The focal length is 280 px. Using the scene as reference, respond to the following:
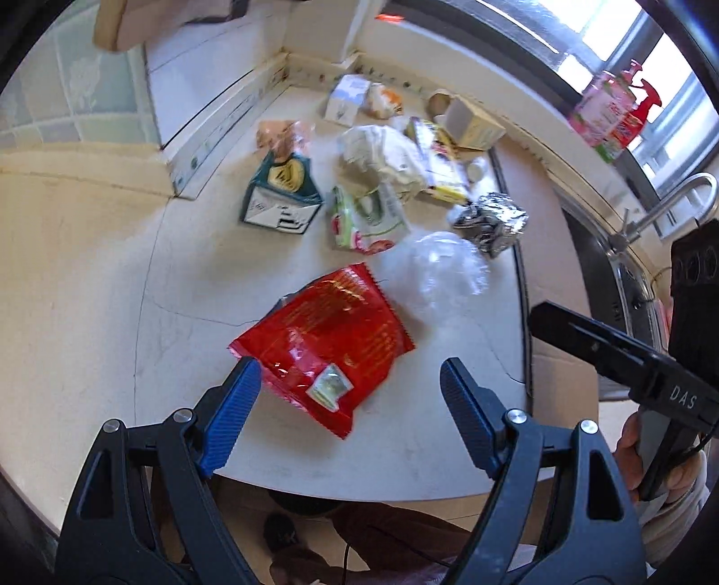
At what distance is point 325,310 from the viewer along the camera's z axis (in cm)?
15.8

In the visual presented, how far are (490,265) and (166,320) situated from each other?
11.31 inches

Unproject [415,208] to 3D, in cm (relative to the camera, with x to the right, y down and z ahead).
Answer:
(6.1, -7.2, 25.9)

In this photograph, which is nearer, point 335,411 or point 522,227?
point 335,411

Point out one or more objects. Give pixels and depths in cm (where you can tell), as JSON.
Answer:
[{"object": "pale tabletop", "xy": [90, 270]}, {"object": "pale cream carton", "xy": [471, 123], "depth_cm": 27.8}, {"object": "shiny red foil snack wrapper", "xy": [322, 341], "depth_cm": 15.4}, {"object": "yellow printed box", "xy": [443, 167], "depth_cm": 26.6}, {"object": "crumpled clear plastic bag", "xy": [443, 270]}]

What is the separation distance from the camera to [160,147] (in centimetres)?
15.8

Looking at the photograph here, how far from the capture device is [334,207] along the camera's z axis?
0.212m

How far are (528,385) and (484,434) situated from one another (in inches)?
7.62

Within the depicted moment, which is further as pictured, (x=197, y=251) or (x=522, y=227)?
(x=522, y=227)

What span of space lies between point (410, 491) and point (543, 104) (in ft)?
2.093

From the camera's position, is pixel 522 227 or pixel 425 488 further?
pixel 522 227

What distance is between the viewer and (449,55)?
1.085 feet

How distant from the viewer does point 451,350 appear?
0.204m

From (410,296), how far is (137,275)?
0.201 metres

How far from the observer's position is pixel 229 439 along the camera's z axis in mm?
76

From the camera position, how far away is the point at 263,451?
0.140m

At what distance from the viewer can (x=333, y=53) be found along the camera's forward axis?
0.961 feet

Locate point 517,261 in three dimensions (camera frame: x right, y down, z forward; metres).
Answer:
(0.187, -0.024, 0.274)
